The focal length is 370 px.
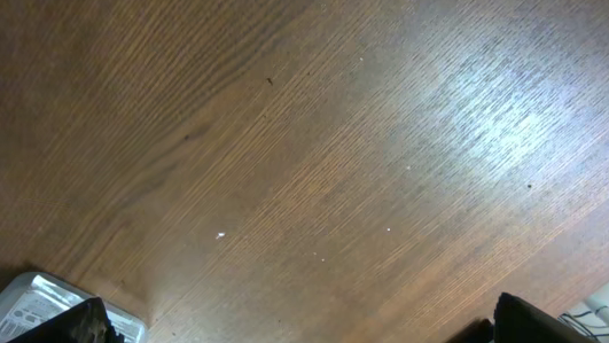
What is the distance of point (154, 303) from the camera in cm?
30.6

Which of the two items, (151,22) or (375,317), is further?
(375,317)

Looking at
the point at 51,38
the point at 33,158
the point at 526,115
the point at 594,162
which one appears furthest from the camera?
the point at 594,162

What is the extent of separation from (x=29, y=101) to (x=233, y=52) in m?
0.13

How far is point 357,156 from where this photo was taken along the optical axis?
10.87 inches

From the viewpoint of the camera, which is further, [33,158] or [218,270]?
[218,270]

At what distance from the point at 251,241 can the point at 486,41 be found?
0.22 meters

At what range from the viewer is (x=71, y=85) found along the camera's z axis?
0.753ft

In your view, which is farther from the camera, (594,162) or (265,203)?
(594,162)

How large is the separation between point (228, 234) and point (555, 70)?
266mm

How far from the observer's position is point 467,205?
0.31 metres

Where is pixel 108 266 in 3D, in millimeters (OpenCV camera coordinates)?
(-156, 76, 286)

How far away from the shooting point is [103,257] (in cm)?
28.2

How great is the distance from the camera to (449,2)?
0.794 ft

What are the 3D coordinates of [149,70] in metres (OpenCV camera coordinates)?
(-0.098, -0.064, 0.233)

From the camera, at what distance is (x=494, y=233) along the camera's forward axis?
322mm

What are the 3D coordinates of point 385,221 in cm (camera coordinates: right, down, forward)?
(6.6, 4.1, 30.3)

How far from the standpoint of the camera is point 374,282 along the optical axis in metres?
0.33

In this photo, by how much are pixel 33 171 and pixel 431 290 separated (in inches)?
13.22

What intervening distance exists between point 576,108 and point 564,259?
5.76 inches

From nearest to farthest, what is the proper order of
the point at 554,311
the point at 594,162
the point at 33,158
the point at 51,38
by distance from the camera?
1. the point at 51,38
2. the point at 33,158
3. the point at 594,162
4. the point at 554,311

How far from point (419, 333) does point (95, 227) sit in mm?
306

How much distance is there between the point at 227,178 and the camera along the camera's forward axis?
0.27 m
